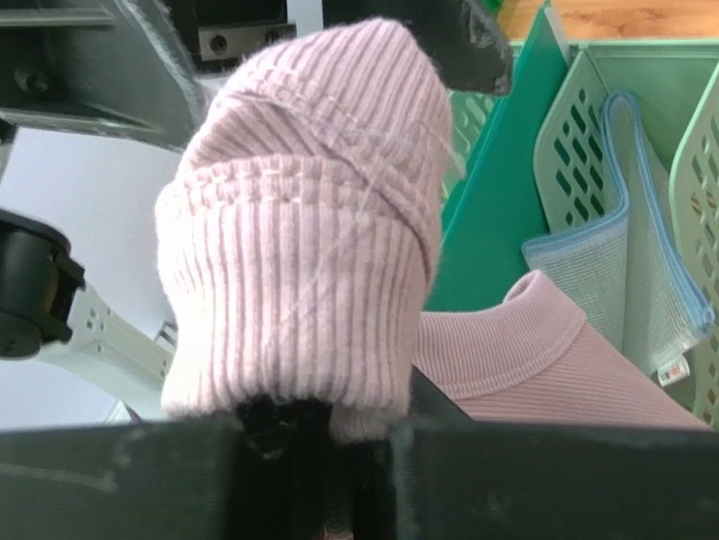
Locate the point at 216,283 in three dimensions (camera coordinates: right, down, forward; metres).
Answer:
(-0.018, 0.002, 0.077)

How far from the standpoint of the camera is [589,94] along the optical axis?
15.00 inches

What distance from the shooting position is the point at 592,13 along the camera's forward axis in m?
0.752

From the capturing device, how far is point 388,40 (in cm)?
9.0

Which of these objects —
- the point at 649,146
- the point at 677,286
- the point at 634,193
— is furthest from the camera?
the point at 649,146

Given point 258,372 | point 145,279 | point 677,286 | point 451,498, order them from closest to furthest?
point 451,498 → point 258,372 → point 677,286 → point 145,279

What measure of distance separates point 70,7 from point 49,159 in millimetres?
762

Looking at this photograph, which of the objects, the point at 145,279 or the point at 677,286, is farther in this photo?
the point at 145,279

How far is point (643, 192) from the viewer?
1.160ft

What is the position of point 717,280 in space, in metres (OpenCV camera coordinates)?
(0.214, 0.006, 0.377)

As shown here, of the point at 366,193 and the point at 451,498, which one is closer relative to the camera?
the point at 451,498

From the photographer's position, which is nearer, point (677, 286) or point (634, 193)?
point (677, 286)

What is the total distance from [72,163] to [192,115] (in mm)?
808

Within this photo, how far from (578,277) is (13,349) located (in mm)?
399

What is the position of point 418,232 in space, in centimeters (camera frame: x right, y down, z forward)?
(0.8, -0.5, 8.4)

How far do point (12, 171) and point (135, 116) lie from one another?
0.769 m

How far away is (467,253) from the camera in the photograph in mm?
328

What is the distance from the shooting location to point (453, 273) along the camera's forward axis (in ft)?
1.057

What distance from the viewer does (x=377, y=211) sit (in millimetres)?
81

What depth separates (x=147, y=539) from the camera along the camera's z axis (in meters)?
0.031

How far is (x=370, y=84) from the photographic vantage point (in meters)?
0.086

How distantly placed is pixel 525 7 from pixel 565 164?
54.4 cm
